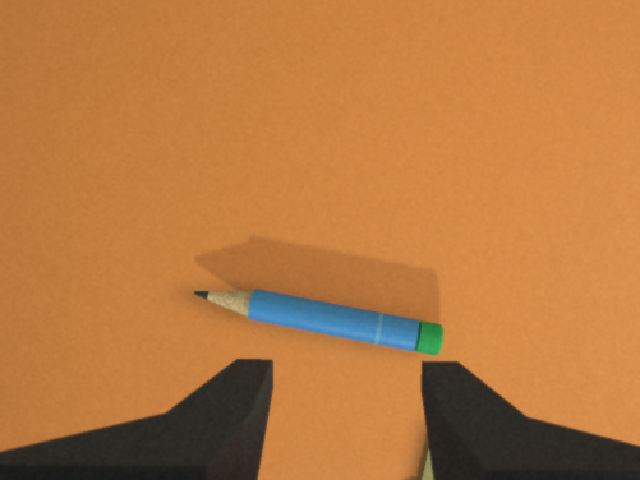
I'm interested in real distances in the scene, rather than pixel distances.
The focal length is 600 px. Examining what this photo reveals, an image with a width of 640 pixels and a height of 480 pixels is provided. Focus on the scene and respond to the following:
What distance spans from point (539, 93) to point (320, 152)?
0.287 ft

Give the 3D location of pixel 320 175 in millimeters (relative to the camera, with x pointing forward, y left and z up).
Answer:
(232, 0, 25)

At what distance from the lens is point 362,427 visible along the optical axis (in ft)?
0.749

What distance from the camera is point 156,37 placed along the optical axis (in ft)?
0.784

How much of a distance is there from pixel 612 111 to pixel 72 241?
8.42 inches

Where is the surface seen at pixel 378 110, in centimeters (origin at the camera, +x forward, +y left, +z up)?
(23.1, -2.3, 5.0)

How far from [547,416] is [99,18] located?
0.231 metres

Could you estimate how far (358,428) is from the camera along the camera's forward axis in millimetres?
228

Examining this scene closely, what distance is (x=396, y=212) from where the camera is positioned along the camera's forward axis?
0.229 meters

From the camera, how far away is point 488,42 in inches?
8.98

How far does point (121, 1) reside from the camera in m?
0.241

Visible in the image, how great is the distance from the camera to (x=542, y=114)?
22.6 cm

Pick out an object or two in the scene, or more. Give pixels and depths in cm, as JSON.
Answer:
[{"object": "marker", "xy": [332, 319], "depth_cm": 21.9}]

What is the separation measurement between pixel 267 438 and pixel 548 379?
0.353 ft

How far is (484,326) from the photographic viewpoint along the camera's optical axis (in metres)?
0.226
